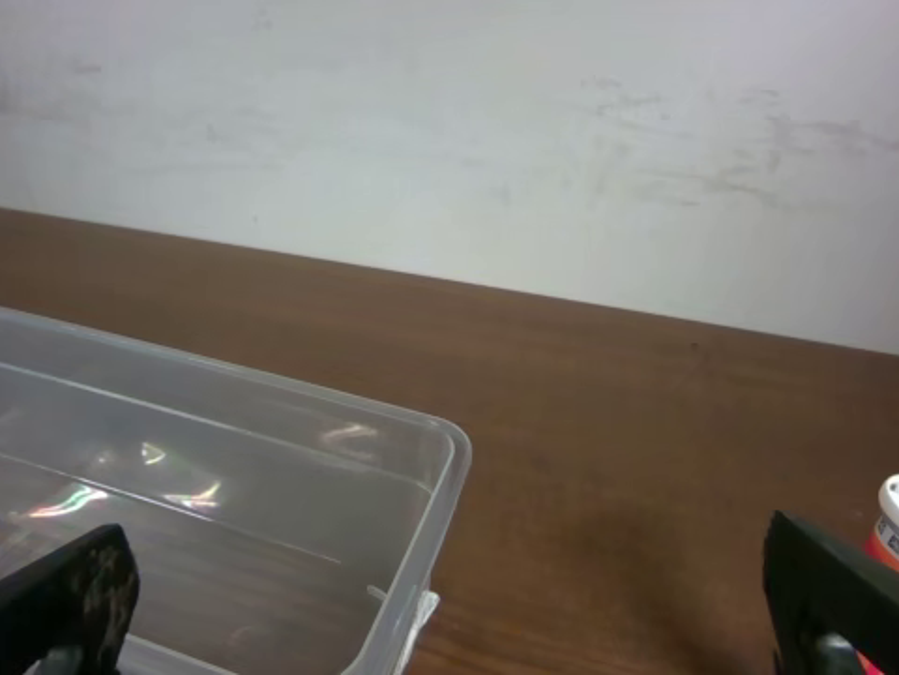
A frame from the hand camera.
> The container at (29, 428) would fall on which page of a book spread, right or left, if the image is printed as-is?
left
> Is the left half of the image free of the part of the container at (29, 428)?
no
